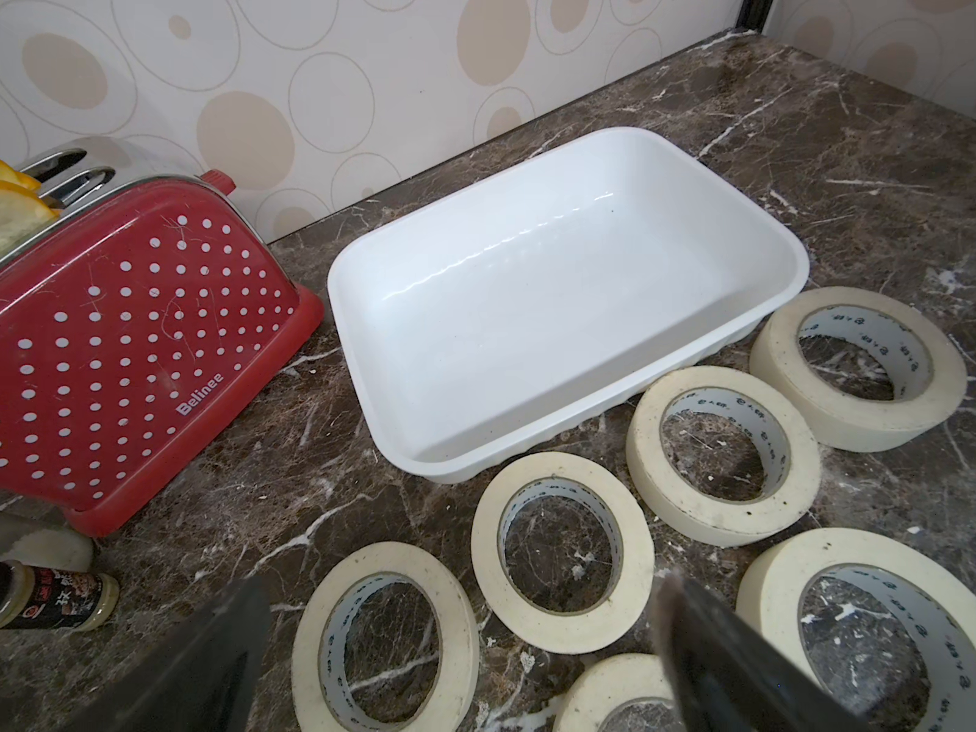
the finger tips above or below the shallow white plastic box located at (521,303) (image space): below
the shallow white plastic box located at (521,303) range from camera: 16.2 in
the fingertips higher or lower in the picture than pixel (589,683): higher
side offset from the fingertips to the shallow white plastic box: 2.3 in to the right
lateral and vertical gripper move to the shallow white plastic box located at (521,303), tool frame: 2.3 in to the right and 1.8 in down
